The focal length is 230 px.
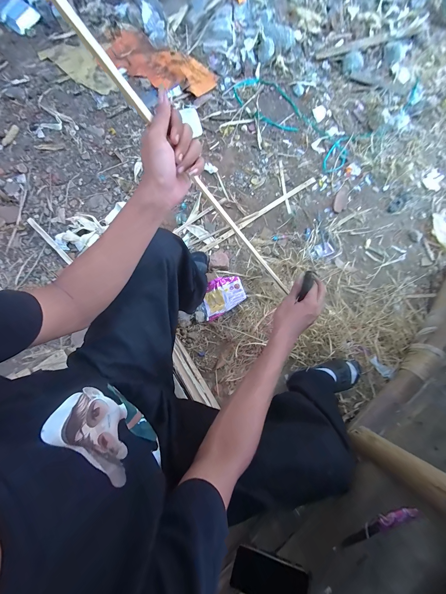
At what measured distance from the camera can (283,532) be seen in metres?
0.528

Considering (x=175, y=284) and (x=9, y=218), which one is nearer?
(x=175, y=284)

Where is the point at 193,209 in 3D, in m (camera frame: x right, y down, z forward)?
(-0.135, -0.399, 1.029)

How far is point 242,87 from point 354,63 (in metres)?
0.595

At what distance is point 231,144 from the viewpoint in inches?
43.32

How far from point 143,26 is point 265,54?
27.13 inches

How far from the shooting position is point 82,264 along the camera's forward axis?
348mm

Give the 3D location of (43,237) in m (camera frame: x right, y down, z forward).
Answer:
(-0.816, -0.271, 1.032)

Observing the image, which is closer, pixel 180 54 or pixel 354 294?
pixel 354 294

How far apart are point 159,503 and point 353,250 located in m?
1.065

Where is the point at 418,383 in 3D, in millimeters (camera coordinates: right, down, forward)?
(526, 233, 610)

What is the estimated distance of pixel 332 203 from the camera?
3.408 ft

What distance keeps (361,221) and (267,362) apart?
930mm

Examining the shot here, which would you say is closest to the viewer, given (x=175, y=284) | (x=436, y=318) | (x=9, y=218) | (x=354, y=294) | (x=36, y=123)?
(x=175, y=284)

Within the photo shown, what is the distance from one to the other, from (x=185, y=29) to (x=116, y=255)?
1.645 meters

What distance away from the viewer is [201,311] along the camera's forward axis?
0.929m

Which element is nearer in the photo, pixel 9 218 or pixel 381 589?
pixel 381 589

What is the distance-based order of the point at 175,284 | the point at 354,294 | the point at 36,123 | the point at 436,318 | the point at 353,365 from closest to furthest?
the point at 175,284, the point at 436,318, the point at 353,365, the point at 354,294, the point at 36,123

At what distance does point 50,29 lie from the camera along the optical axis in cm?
129.1

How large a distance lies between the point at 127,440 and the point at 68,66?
6.107ft

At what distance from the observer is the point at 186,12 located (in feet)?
4.009

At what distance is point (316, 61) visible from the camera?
47.83 inches

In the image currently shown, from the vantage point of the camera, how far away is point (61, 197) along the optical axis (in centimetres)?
106.0
